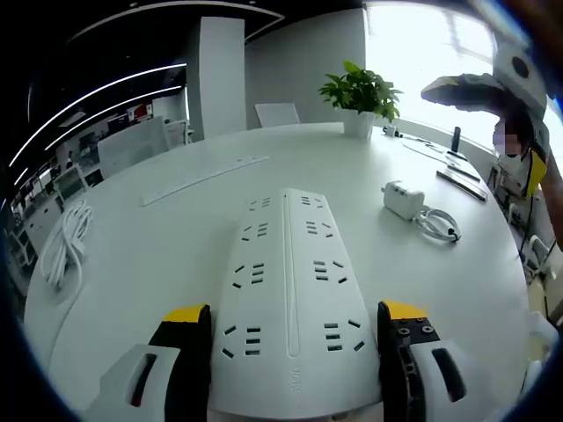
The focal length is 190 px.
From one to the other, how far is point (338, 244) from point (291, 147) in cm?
46.2

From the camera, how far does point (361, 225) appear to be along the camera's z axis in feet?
0.67

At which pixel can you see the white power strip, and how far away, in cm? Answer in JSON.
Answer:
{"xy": [288, 290], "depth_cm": 9.8}

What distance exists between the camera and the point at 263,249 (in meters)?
0.13

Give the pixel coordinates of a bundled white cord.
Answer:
(66,242)

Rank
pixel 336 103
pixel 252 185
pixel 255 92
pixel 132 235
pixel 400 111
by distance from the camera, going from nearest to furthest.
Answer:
1. pixel 132 235
2. pixel 252 185
3. pixel 336 103
4. pixel 400 111
5. pixel 255 92

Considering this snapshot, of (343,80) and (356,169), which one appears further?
(343,80)

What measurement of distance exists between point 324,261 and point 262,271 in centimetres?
4.1

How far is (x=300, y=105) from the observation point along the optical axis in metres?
2.42

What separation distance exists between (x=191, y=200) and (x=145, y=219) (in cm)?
8.4

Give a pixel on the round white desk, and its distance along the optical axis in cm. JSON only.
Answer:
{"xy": [176, 255], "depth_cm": 16.8}

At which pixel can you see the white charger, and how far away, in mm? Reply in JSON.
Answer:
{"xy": [402, 199], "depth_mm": 199}

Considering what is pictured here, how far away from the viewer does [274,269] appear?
11.2cm

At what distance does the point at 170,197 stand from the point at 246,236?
23.3 cm

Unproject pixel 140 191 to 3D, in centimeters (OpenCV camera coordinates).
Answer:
(-34.4, -6.7, 32.4)

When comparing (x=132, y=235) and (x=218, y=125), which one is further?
(x=218, y=125)

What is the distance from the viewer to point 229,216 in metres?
0.23

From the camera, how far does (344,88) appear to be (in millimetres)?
612

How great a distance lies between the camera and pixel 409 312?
0.260 feet

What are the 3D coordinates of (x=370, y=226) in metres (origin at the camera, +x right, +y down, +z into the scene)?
(0.095, 0.007, 0.203)

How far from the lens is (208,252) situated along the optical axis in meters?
0.17

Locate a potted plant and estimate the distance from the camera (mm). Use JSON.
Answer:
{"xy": [361, 95], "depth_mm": 577}
